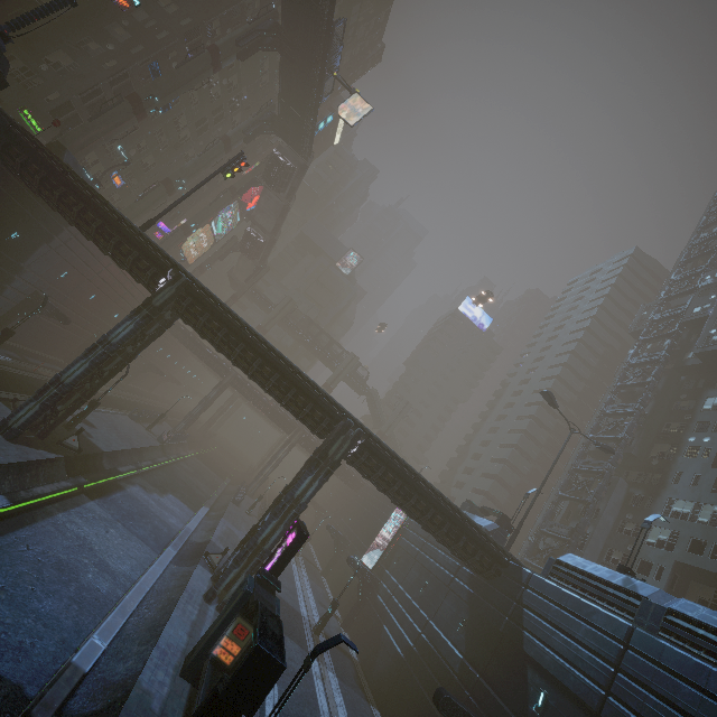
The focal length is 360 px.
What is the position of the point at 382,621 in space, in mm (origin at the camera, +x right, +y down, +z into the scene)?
(1924, 20988, 28641)

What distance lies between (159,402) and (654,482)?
7309 centimetres

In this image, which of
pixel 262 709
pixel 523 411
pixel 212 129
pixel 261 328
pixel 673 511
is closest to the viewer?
pixel 262 709

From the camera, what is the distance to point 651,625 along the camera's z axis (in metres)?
14.8

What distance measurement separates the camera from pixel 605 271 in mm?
75750

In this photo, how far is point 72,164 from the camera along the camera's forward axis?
2580 cm

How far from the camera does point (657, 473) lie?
1414 inches

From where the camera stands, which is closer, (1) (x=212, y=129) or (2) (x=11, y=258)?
(2) (x=11, y=258)

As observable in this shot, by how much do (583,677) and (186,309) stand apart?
2610cm

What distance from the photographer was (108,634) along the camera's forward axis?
12.7 m

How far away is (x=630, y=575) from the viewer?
60.5 ft

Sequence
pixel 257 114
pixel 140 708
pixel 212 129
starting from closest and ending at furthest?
pixel 140 708, pixel 257 114, pixel 212 129

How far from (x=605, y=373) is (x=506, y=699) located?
61669mm

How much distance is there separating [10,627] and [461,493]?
57.8 metres

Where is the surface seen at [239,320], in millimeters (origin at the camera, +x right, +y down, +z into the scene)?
(-7181, -2259, 21578)

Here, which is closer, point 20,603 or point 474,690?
point 20,603

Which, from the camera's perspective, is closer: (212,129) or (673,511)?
(673,511)

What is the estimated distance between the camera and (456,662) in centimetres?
2039

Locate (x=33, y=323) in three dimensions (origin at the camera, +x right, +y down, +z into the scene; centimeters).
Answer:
(-2973, -322, 3275)

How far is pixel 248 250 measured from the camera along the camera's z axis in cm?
6128

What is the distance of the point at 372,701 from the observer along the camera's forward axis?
2298 centimetres

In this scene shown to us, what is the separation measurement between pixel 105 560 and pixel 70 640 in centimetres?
565

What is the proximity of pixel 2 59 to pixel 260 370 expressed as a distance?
20985 millimetres
